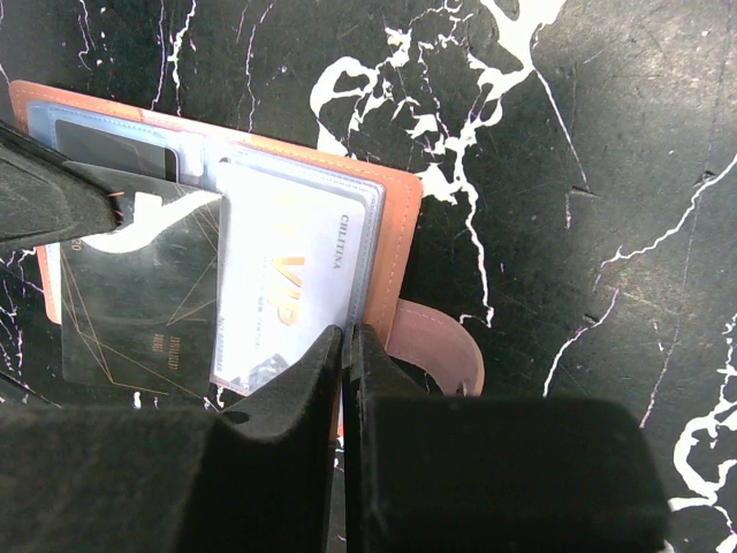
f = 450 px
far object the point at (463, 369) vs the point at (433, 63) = The point at (463, 369)
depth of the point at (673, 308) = 12.1 cm
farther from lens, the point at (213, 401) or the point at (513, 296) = The point at (213, 401)
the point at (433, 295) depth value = 14.4 cm
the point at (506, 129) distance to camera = 12.0 cm
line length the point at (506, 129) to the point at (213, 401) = 16.1 cm
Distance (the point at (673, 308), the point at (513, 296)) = 4.2 cm
